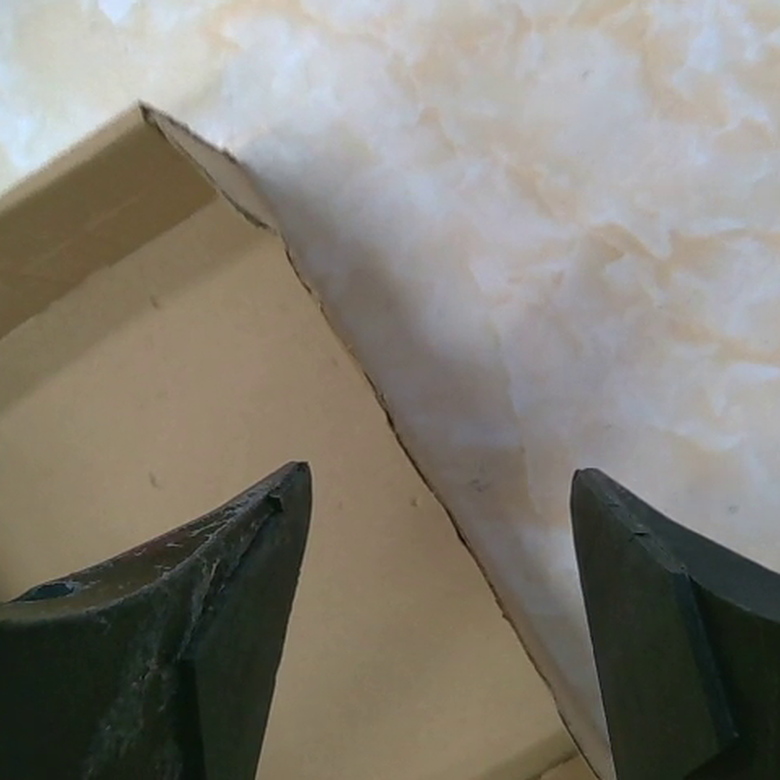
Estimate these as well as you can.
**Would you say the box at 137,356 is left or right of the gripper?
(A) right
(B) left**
B

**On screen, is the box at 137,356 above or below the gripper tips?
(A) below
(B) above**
B

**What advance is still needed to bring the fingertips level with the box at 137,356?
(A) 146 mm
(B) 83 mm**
B

